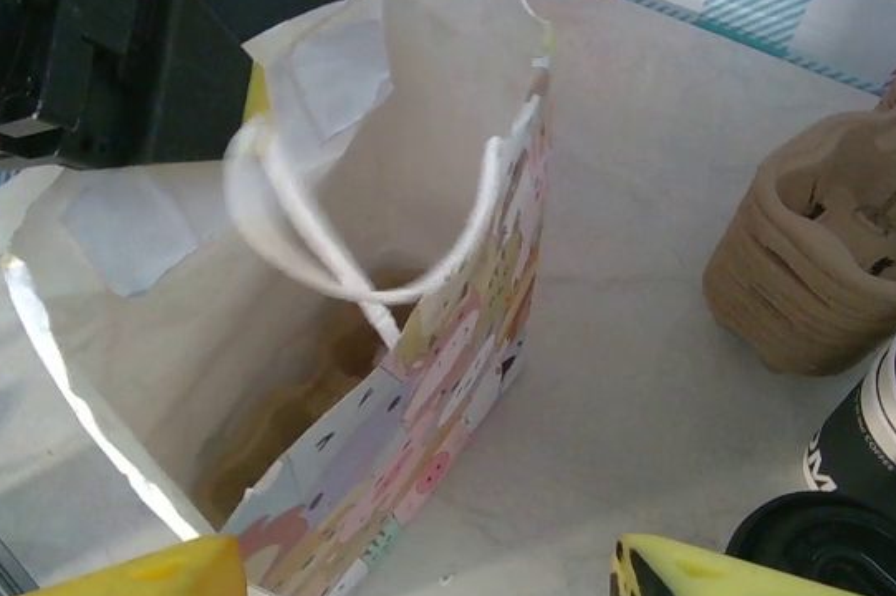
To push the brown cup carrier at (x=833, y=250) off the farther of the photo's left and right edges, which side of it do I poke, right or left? right
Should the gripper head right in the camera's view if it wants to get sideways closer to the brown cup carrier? yes
